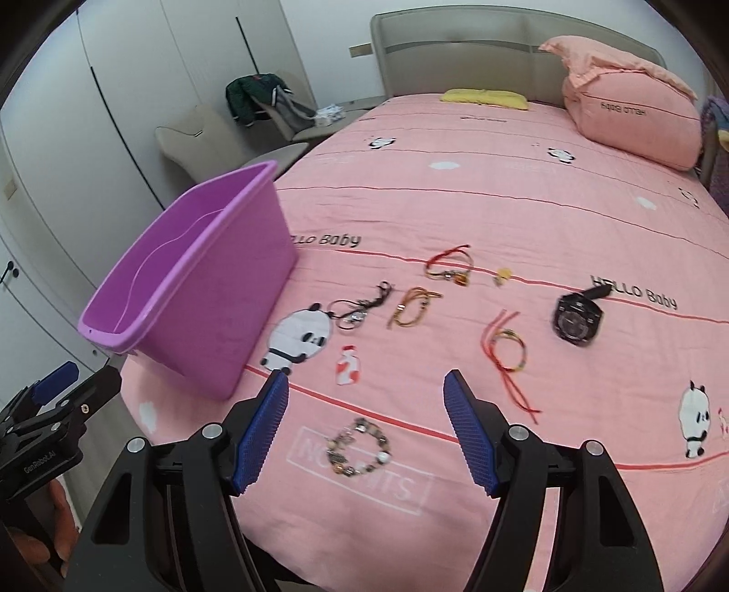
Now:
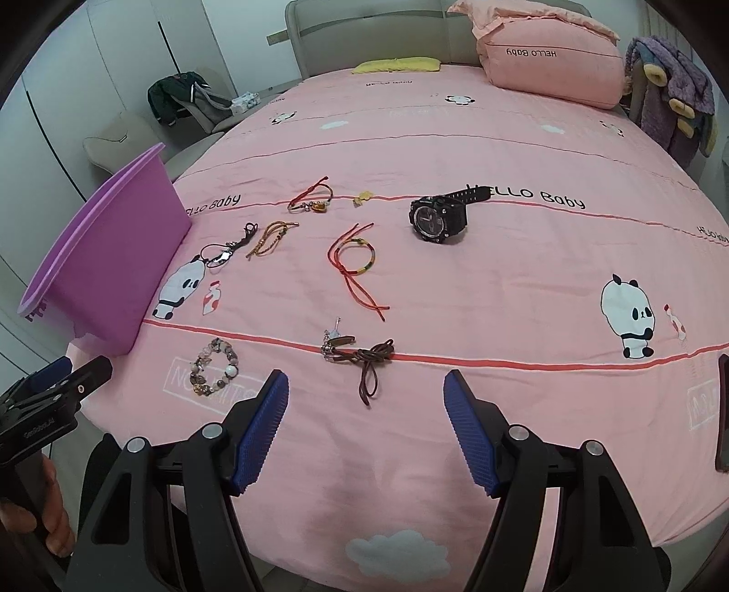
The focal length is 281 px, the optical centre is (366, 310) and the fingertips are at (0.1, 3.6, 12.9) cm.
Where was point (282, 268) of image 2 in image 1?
[432, 349]
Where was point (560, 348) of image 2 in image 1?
[649, 451]
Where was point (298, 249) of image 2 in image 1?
[446, 328]
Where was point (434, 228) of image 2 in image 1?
[575, 331]
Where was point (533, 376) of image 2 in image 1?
[630, 475]
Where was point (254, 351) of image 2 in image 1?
[413, 441]
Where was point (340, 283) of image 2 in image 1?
[496, 379]
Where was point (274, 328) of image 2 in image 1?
[435, 419]
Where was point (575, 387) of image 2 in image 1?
[652, 483]
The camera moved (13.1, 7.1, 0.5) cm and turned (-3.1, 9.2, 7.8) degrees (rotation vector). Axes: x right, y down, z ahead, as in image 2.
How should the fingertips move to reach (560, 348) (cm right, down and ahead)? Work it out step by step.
In image 1: (649, 451)
Lens distortion: too large to triangulate
Estimated depth: about 20.6 cm
Right of the camera: about 17.4 cm
Down from the camera: about 3.4 cm
From the fingertips = (right, down, depth) - fingertips = (17.4, 3.4, 20.6) - (0.1, 3.6, 12.9) = (17.3, -0.2, 7.7) cm
Is that point where the fingertips would close? no
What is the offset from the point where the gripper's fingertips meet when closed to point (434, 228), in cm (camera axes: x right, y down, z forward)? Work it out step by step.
In image 1: (575, 331)
Lens distortion: too large to triangulate
Estimated depth: about 30.1 cm
Right of the camera: about 7.8 cm
Down from the camera: about -9.3 cm
From the fingertips = (right, down, depth) - fingertips = (7.8, -9.3, 30.1) - (0.1, 3.6, 12.9) = (7.7, -12.9, 17.2) cm
Is that point where the fingertips would close? no
